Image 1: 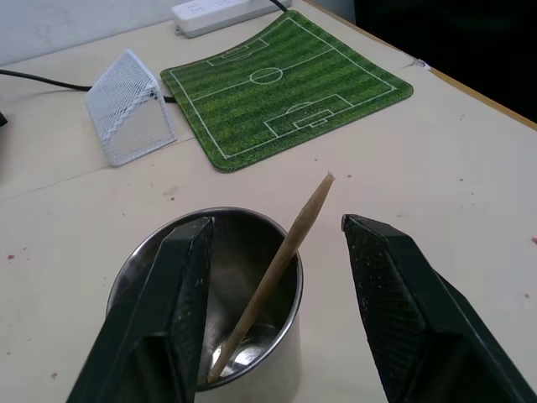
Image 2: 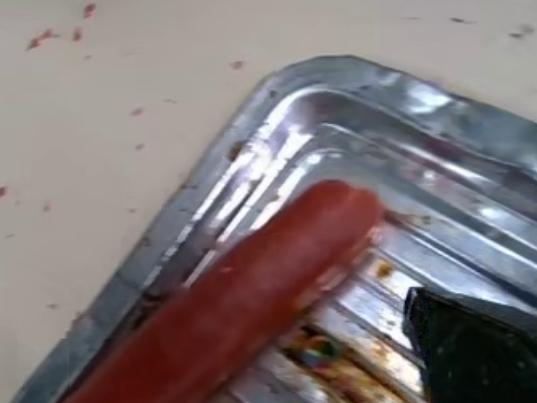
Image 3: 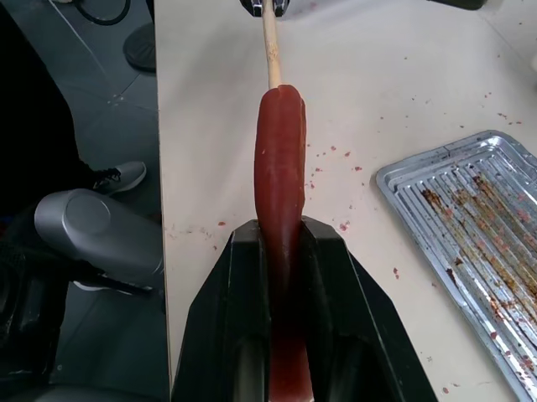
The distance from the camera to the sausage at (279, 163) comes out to 9.1 cm.
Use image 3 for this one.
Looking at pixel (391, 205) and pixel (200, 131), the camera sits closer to pixel (391, 205).
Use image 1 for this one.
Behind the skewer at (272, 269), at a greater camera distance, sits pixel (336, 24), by 34.9 cm.
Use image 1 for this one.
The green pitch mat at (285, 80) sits 37.5 cm from the camera.
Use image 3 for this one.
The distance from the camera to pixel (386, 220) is 27.5 cm.
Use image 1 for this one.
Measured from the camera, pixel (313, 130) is 30.9 cm away.
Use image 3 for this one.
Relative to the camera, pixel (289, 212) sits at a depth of 8.6 cm.
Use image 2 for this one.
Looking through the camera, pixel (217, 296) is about 12.2 cm away.
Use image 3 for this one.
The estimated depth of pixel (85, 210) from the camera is 42.2 cm.
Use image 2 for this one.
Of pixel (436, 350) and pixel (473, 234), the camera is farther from pixel (473, 234).
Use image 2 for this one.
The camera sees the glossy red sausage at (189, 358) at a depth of 11.7 cm.
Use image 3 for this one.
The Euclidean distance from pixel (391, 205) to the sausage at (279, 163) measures 20.6 cm.
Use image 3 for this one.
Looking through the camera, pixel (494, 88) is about 35.2 cm away.
